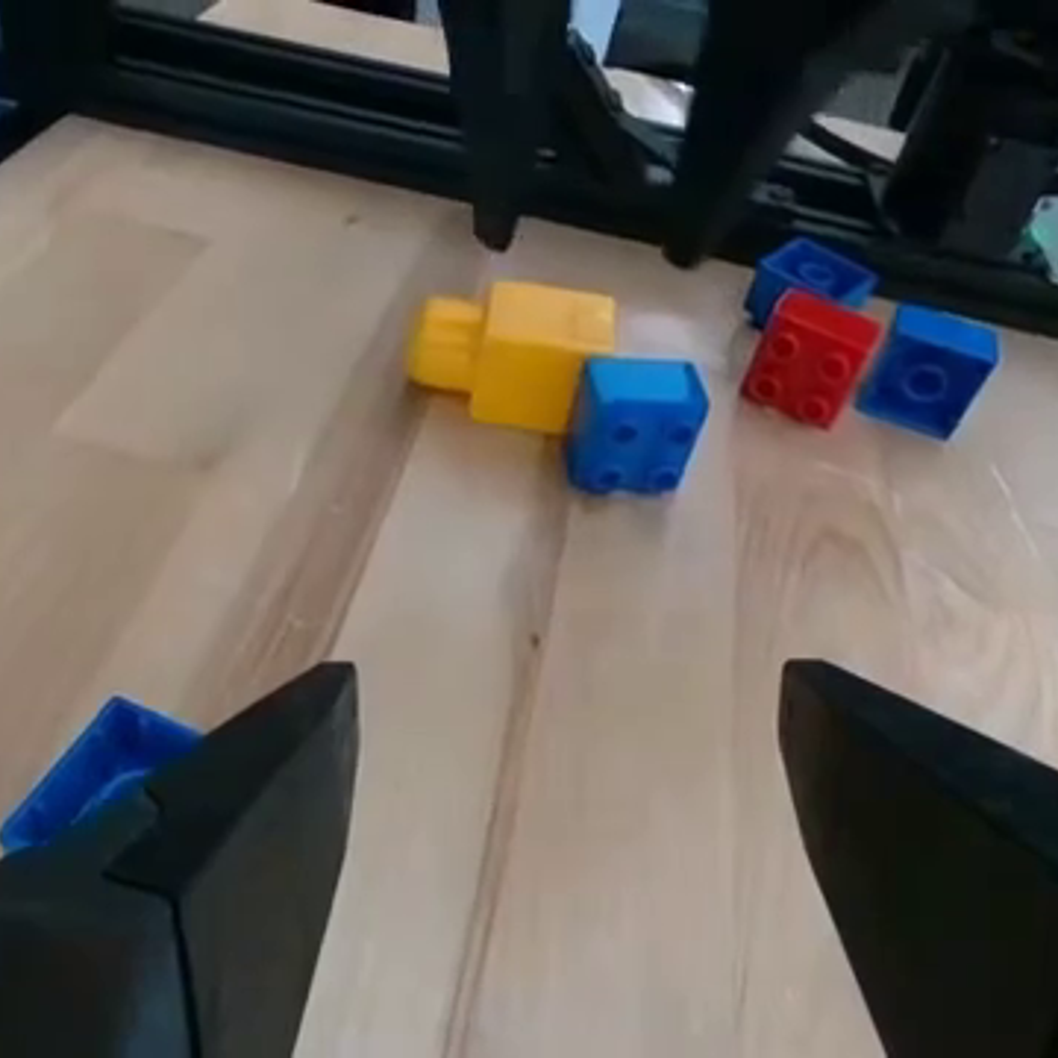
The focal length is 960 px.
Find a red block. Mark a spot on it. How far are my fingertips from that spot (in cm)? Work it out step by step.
Where the fingertips would meet: at (570, 695), depth: about 10.9 cm
Red block: at (815, 348), depth: about 29.1 cm
Forward = object depth - fingertip depth = 29.1 - 10.9 = 18.2 cm
Right of the fingertips: about 9.3 cm
Down from the fingertips: about -7.5 cm
Total distance = sqrt(forward^2 + right^2 + down^2) = sqrt(18.2^2 + 9.3^2 + (-7.5)^2) = 21.8 cm
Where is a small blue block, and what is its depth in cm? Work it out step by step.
Location: (639, 412)
Edge pixels: (632, 491), (640, 360)
Span in the image = sqrt((640 - 632)^2 + (491 - 360)^2) = 131 px
Actual span: about 3.6 cm
Distance from the camera = focal length * actual span / span in the image = 960 * 3.6 / 131 = 26.4 cm
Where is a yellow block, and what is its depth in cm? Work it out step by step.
Location: (504, 354)
Edge pixels: (415, 337), (580, 365)
Span in the image = sqrt((580 - 415)^2 + (365 - 337)^2) = 167 px
Actual span: about 4.8 cm
Distance from the camera = focal length * actual span / span in the image = 960 * 4.8 / 167 = 27.6 cm
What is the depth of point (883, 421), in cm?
31.4
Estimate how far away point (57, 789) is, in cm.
16.2
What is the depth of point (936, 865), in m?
0.075
